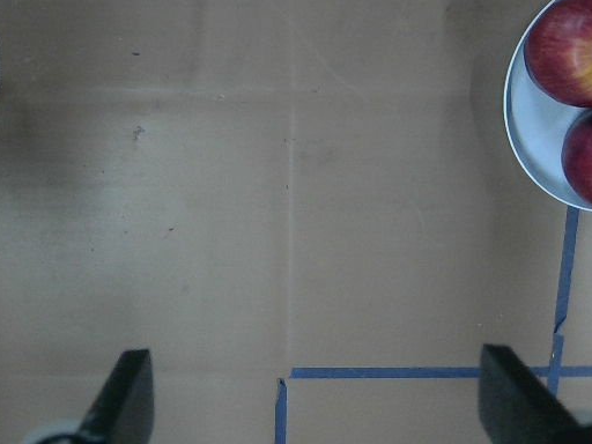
I want a half-size crop that excludes the apple at pixel 583,45. Which half do I discard, left or right? right
With pixel x increasing to the right, is the image centre's x minus the apple at pixel 583,45's x-coordinate positive or negative? negative
